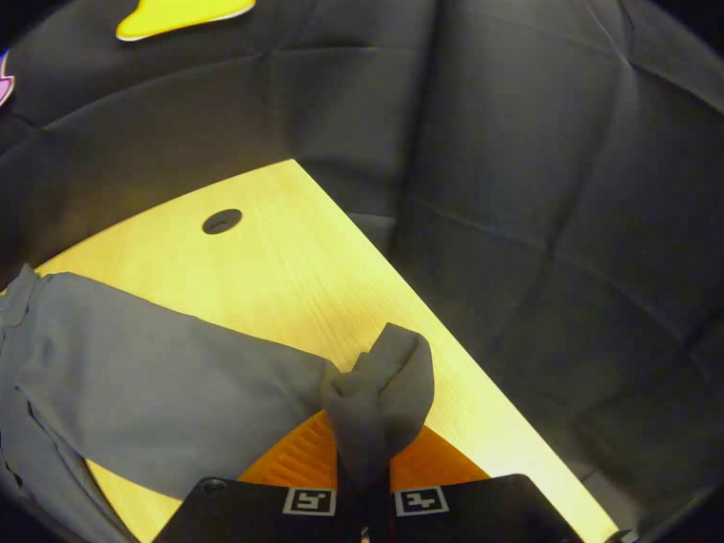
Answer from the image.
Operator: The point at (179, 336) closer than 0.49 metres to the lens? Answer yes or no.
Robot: Yes
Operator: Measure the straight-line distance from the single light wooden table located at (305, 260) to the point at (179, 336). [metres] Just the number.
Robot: 0.139
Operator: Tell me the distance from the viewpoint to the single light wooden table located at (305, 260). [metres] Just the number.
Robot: 0.283
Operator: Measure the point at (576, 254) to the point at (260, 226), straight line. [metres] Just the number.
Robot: 0.430
